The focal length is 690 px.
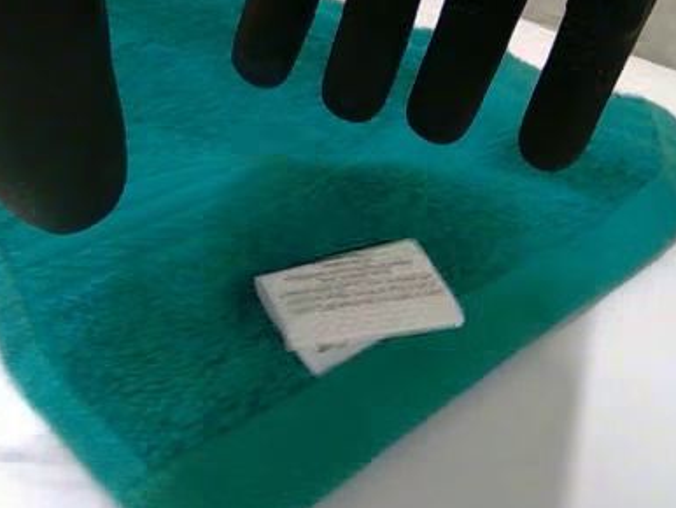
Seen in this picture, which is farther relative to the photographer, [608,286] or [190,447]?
[608,286]

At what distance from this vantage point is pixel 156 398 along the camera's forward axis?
13.8 cm

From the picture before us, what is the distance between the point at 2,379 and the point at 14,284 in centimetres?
2.5

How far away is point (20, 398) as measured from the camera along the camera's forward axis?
0.436 ft

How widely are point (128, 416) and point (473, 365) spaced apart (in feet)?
0.267

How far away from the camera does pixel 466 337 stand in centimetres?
17.6

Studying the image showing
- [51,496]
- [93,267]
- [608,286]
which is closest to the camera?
[51,496]

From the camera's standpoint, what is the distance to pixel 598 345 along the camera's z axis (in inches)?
7.54

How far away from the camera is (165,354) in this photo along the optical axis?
0.484 feet

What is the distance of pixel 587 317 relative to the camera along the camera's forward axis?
0.659 feet

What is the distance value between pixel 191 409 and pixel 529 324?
9.5 cm

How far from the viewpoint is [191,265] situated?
0.170m

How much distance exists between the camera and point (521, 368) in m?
0.176

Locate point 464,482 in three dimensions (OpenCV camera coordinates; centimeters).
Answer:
(2.5, 4.6, 14.3)

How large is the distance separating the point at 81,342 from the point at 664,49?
1.616 ft

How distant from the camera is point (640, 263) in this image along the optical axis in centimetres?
22.8

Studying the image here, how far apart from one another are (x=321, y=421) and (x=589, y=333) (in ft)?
0.295

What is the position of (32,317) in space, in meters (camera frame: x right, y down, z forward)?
(-0.066, 0.014, 0.146)

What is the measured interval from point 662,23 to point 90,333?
0.489 m

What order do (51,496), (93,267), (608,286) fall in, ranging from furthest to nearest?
(608,286)
(93,267)
(51,496)

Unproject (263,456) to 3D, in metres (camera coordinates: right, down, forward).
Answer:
(-0.014, 0.038, 0.134)

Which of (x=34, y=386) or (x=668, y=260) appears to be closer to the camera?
(x=34, y=386)

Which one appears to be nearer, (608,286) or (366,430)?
(366,430)
